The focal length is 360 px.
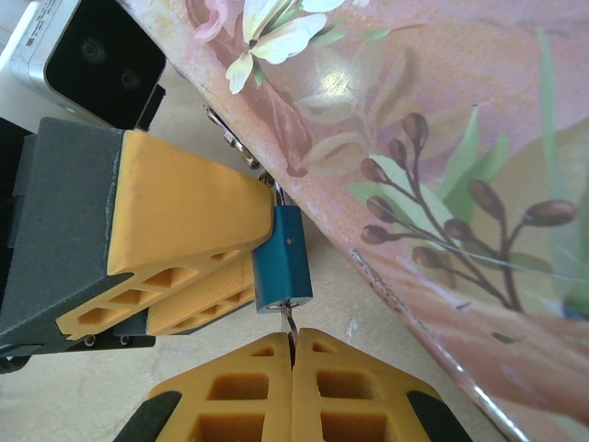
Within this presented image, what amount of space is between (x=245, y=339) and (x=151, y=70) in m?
0.120

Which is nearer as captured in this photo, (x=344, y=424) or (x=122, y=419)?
(x=344, y=424)

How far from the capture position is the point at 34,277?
76 mm

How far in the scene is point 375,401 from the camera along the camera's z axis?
61mm

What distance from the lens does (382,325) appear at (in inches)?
5.27

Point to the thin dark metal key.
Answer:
(291, 322)

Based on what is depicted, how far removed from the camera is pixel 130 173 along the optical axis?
76mm

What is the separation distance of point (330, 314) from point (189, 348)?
0.086 metres

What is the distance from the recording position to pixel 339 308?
0.145 m

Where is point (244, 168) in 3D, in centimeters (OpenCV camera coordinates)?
(-2.8, -2.8, 19.4)

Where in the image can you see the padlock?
[282,258]

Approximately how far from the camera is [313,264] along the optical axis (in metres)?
0.156

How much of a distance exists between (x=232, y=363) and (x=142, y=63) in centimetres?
10.9

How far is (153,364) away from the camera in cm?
20.0

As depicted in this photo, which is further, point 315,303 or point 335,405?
point 315,303

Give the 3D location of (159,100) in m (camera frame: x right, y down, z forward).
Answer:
(-0.053, -0.046, 0.139)

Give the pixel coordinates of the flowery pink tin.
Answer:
(441,156)

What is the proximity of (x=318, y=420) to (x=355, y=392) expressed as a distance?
2.0cm

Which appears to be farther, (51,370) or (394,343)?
(51,370)

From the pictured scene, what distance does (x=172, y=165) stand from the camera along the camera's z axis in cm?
8.1
